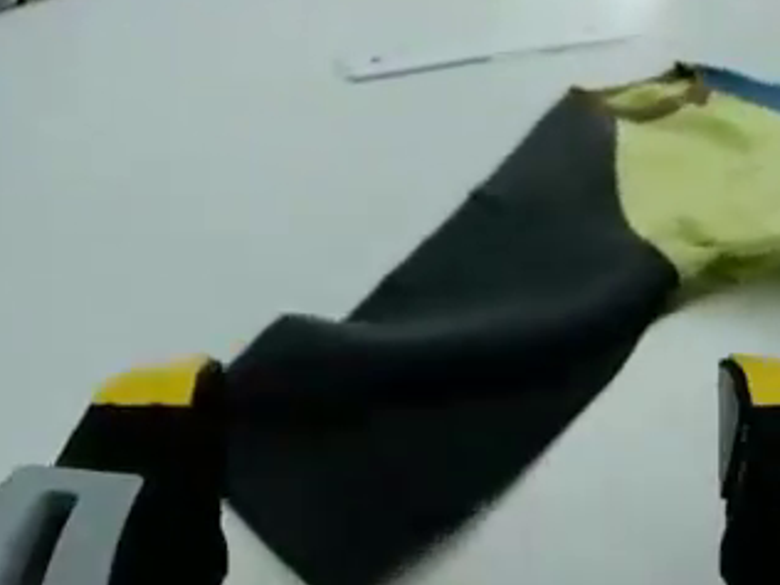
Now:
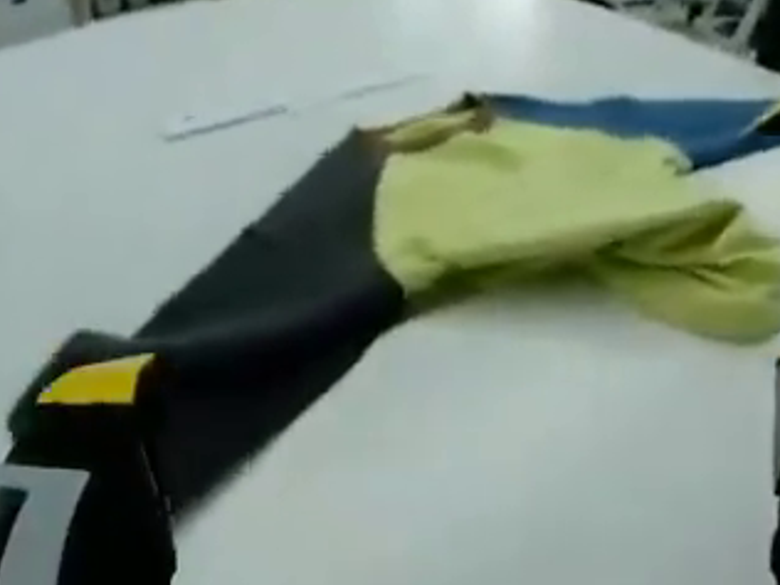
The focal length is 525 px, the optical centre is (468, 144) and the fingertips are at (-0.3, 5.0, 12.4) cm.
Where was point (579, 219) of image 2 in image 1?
out of view
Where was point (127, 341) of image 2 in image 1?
[337, 325]
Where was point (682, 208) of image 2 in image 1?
out of view
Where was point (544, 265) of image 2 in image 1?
out of view
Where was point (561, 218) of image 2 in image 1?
out of view
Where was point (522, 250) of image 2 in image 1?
out of view
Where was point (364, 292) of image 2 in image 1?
[632, 275]
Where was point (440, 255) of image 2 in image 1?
[717, 241]
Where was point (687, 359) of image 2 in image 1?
out of view
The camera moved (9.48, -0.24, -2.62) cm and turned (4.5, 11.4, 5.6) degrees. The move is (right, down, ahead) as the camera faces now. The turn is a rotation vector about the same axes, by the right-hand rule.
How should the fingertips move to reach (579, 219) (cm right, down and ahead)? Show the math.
In image 1: out of view, so can't triangulate
Depth: about 30.2 cm
Right of the camera: about 6.6 cm
Down from the camera: about 4.4 cm
From the fingertips = (right, down, depth) - fingertips = (6.6, 4.4, 30.2) - (-0.3, 5.0, 12.4) = (6.9, -0.6, 17.8) cm
If I closed now, would that point be between the fingertips? no
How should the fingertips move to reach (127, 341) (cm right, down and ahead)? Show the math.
In image 1: (337, 325)
Lens distortion: too large to triangulate
Depth: about 21.3 cm
Right of the camera: about -17.5 cm
Down from the camera: about 10.2 cm
From the fingertips = (right, down, depth) - fingertips = (-17.5, 10.2, 21.3) - (-0.3, 5.0, 12.4) = (-17.2, 5.2, 8.9) cm
If I closed now, would that point be between the fingertips? no
